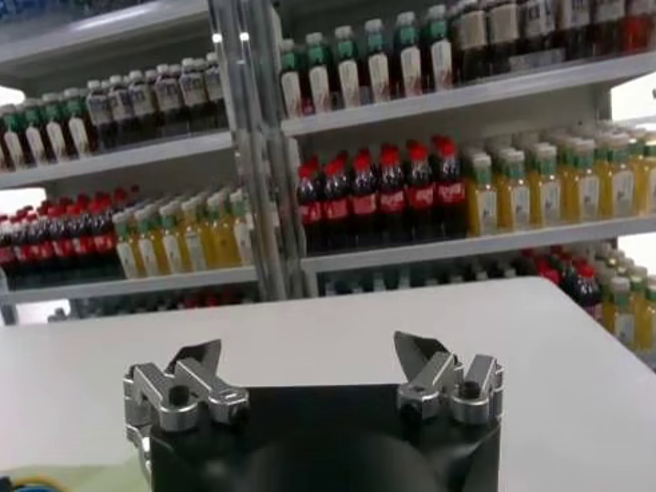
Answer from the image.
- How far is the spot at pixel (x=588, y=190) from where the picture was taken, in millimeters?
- 1066 mm.
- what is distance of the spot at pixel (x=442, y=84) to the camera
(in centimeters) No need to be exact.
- 109 cm.
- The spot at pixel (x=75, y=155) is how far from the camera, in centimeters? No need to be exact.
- 123 cm.
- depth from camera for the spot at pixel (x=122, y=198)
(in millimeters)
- 1352 mm.
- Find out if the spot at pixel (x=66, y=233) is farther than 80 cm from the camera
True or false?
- True.
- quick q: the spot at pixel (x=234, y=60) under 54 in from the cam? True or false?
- True.
